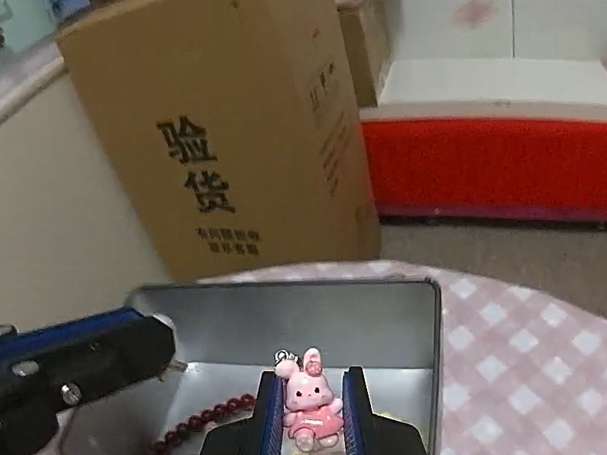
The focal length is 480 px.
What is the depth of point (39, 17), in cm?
81.1
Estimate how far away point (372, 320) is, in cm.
21.0
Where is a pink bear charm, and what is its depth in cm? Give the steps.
Pixel: (314, 410)
Edge pixels: (304, 355), (318, 449)
Size in the image = sqrt((318 - 304)^2 + (449 - 355)^2) = 95 px
Real size ≈ 3.0 cm
Distance = focal length * real size / size in the image = 480 * 3.0 / 95 = 15.2 cm
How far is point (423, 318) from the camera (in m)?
0.20
